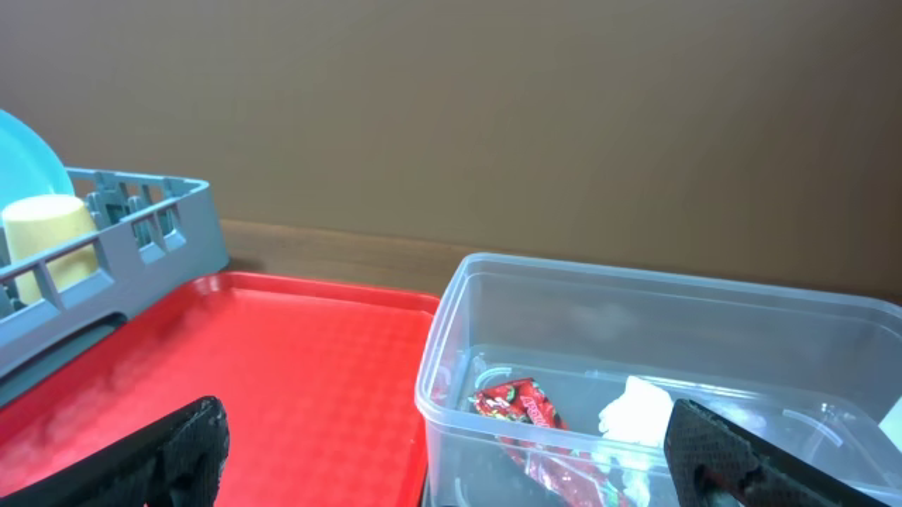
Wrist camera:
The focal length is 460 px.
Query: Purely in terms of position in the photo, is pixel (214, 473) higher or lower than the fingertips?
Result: lower
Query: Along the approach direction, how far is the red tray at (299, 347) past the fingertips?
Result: 26.6 cm
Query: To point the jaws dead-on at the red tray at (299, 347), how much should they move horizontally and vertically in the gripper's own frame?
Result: left by 13.5 cm, down by 17.8 cm
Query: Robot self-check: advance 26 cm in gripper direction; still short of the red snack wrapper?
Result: no
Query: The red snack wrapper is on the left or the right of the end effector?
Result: right
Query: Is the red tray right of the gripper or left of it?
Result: left
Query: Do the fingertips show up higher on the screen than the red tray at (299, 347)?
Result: no
